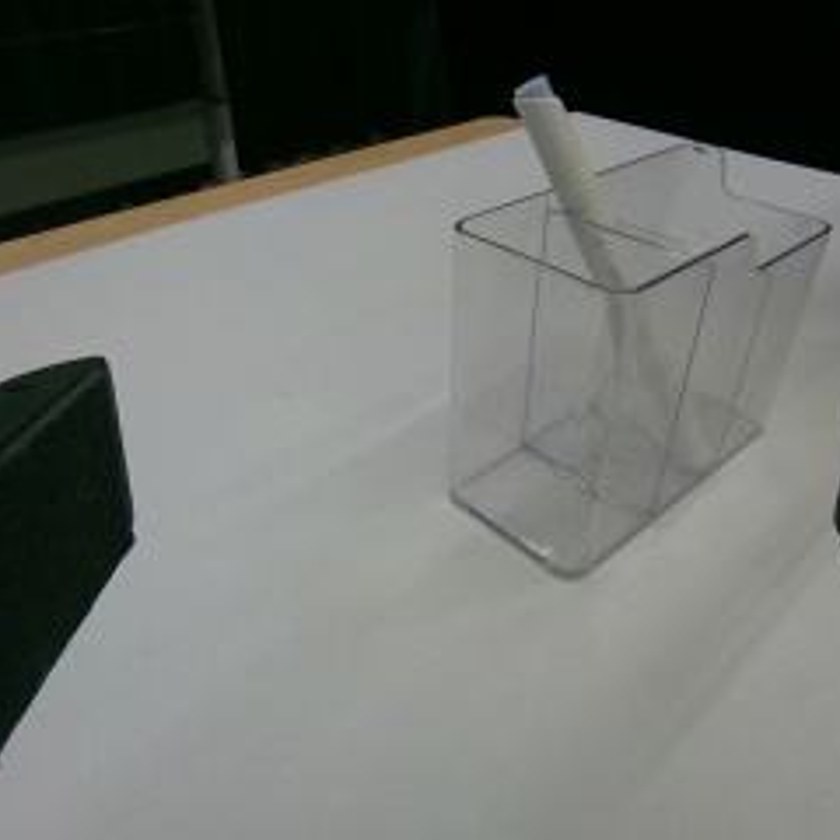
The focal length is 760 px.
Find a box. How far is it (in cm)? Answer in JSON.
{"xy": [631, 372], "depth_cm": 20.2}
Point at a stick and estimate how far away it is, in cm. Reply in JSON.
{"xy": [568, 166], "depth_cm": 23.7}
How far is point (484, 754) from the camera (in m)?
0.197
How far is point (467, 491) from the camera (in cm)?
26.8
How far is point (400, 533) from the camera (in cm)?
26.3
